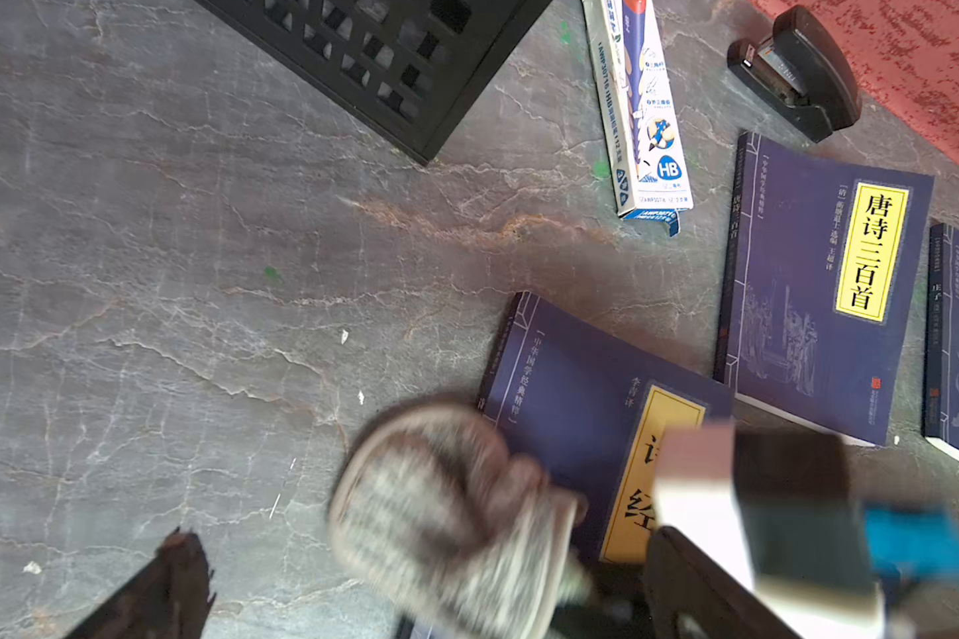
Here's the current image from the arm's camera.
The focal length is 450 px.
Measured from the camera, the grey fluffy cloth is 18.8 centimeters away.
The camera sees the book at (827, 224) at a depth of 32.6 centimeters.
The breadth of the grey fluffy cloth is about 9.7 centimeters.
